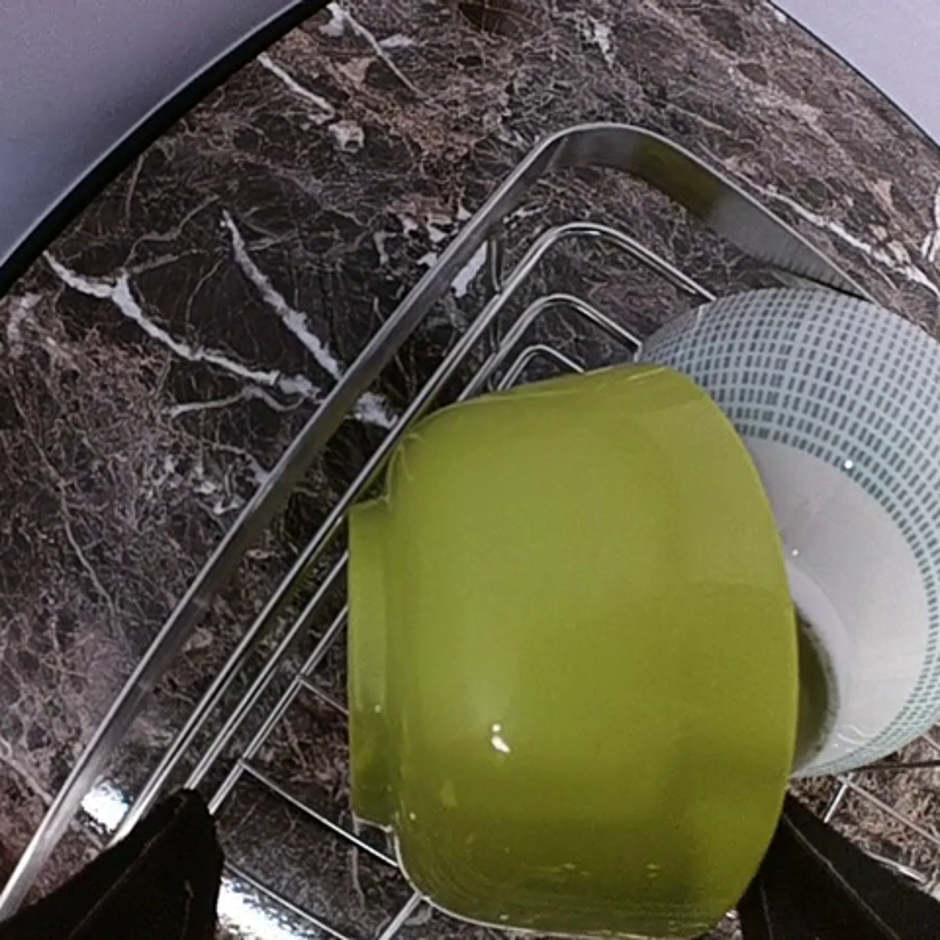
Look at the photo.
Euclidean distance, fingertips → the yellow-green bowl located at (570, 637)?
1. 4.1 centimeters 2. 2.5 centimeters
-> 1
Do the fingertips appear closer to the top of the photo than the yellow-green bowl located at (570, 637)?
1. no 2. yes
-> 1
